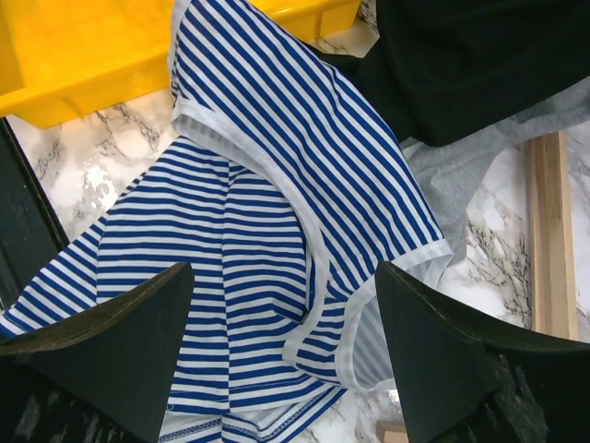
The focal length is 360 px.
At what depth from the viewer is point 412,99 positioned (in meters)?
0.269

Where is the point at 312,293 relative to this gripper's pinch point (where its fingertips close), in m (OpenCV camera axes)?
(0.018, 0.038, 0.148)

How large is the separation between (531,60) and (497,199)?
145 millimetres

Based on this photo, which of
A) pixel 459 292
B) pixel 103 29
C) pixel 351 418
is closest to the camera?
pixel 351 418

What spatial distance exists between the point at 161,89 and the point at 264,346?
272 millimetres

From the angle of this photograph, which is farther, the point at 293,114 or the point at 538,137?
the point at 538,137

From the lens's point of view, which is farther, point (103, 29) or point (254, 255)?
point (103, 29)

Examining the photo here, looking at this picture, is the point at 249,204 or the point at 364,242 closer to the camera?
the point at 364,242

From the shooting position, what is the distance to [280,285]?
281mm

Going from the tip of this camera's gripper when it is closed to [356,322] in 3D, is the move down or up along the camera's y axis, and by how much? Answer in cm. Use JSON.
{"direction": "down", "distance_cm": 4.5}

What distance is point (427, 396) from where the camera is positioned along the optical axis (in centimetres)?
9.2

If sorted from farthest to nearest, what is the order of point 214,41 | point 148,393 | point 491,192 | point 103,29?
point 103,29
point 491,192
point 214,41
point 148,393

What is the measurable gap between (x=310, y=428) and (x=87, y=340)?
0.272 metres

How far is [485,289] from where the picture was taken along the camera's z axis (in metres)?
0.332

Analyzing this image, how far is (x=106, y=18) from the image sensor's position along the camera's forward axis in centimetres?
38.3

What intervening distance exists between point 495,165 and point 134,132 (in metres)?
0.363

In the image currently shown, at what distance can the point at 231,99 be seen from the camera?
27.1 cm

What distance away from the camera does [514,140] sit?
13.65 inches

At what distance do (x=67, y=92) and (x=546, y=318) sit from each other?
45.4cm

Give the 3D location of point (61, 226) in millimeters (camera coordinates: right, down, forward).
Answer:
(-218, 3, 331)

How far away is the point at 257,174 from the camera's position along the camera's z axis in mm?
315

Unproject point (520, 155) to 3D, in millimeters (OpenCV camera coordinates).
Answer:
(227, -69, 366)

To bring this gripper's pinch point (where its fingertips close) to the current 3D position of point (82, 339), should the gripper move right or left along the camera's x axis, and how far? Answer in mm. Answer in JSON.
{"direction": "left", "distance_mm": 39}

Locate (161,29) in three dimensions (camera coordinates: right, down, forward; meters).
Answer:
(-0.145, -0.207, 0.382)

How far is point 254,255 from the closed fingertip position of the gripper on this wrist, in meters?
0.142

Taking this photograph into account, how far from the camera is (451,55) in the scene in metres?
0.256

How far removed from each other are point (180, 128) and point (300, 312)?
188 millimetres
